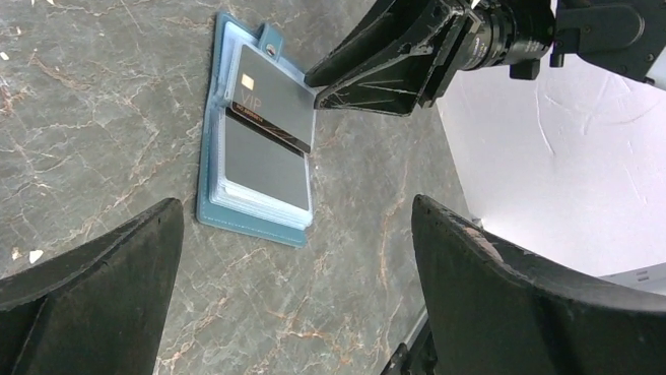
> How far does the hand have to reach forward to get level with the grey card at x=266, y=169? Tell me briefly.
Close to 4.1 inches.
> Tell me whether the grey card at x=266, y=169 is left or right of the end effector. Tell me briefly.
Left.
